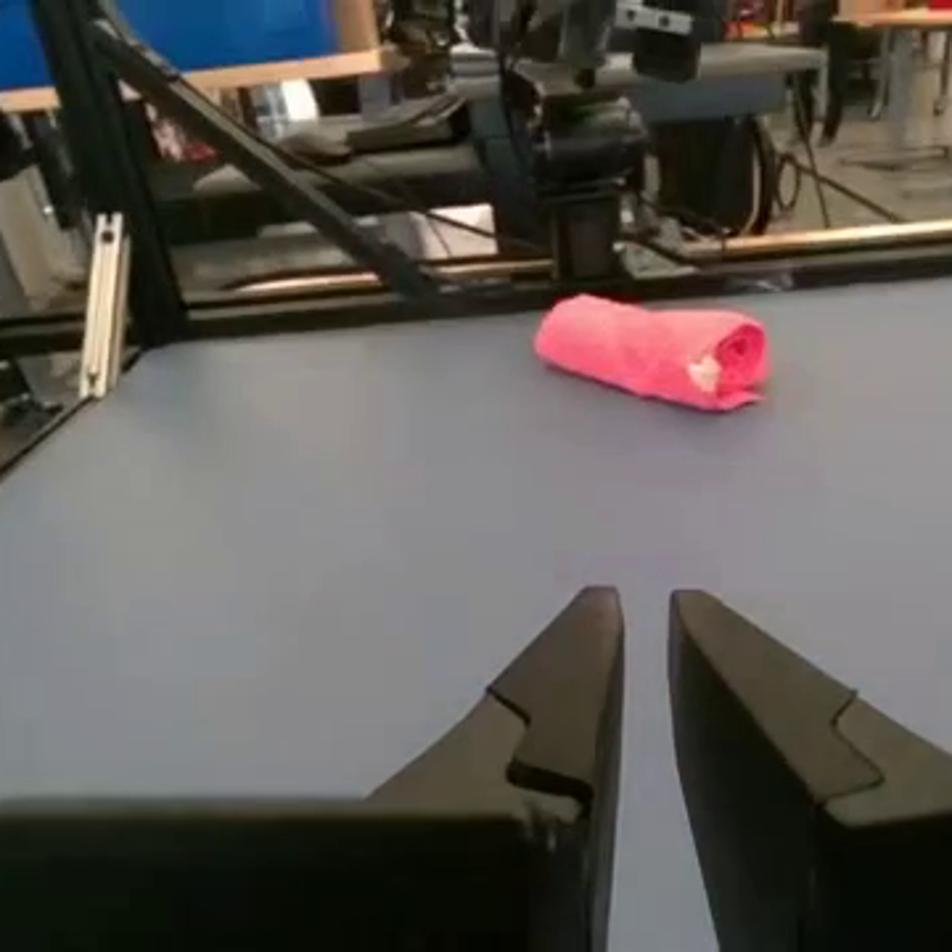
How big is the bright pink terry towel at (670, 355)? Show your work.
Physical size: about 16.8 cm
Endpoints: (535, 340), (769, 366)
Size in pixels = sqrt((769 - 535)^2 + (366 - 340)^2) = 235 px
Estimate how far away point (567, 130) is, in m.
0.661
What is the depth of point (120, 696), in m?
0.345
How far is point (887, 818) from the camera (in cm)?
5.4
